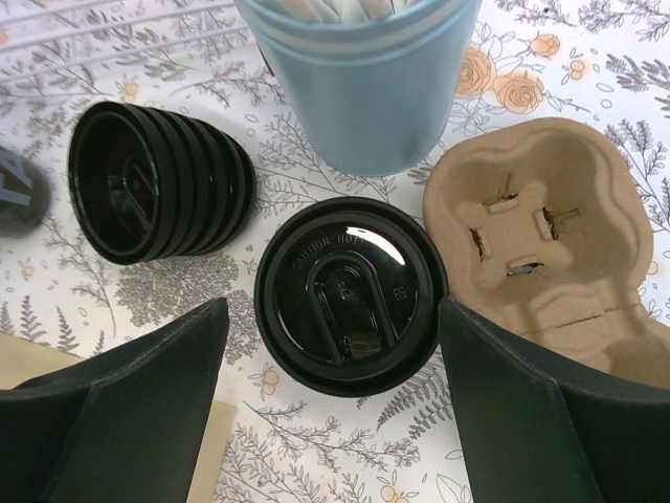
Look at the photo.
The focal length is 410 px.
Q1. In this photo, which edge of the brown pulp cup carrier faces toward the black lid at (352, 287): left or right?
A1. left

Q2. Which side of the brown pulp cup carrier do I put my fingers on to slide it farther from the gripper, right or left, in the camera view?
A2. left

